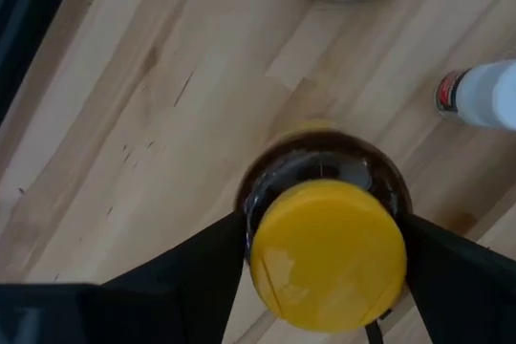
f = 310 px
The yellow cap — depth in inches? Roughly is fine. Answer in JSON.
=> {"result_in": 3}
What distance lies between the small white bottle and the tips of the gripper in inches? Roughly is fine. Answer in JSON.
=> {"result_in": 4}
